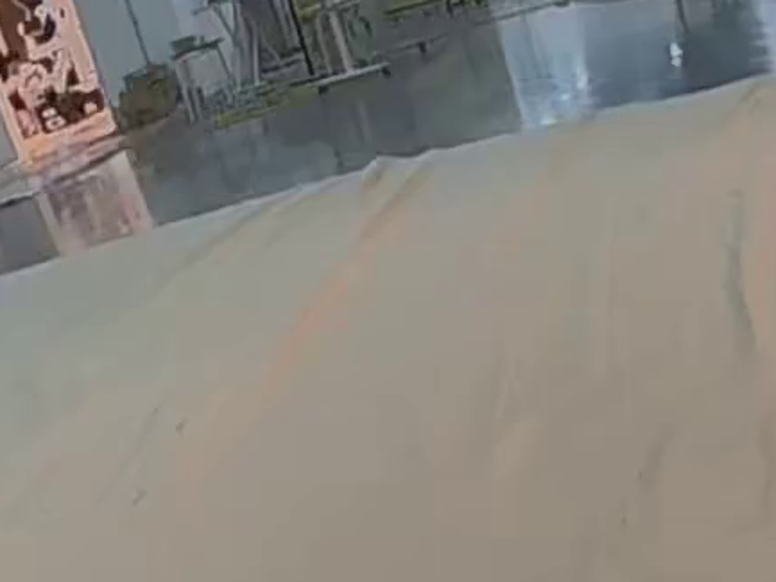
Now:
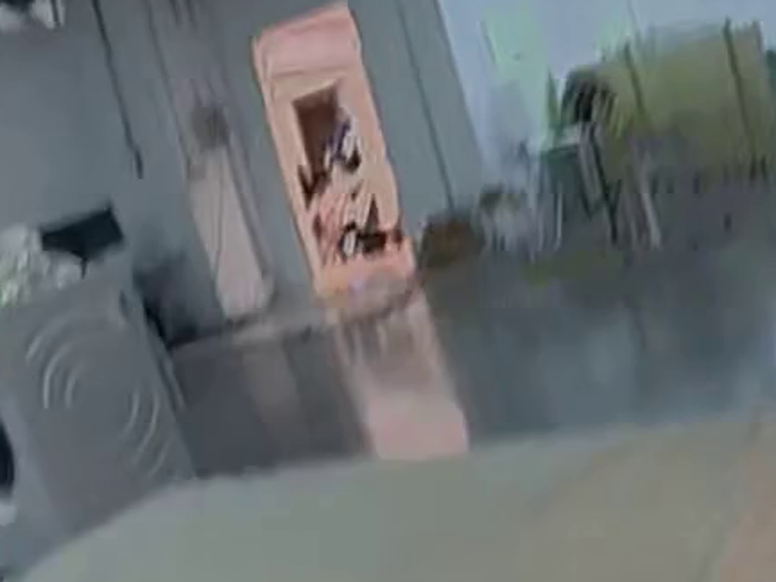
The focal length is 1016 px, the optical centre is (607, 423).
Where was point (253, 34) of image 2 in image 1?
out of view
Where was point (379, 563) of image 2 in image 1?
[36, 335]
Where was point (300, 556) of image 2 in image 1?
out of view
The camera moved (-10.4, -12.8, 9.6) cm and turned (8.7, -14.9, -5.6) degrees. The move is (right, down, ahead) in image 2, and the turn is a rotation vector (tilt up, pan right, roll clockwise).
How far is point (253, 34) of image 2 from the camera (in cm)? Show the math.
Match in image 1: out of view, so can't triangulate
Estimated depth ≈ 789.5 cm
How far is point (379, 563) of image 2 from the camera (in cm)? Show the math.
Match in image 1: (36, 335)
Lens distortion: too large to triangulate
Estimated depth ≈ 104.8 cm
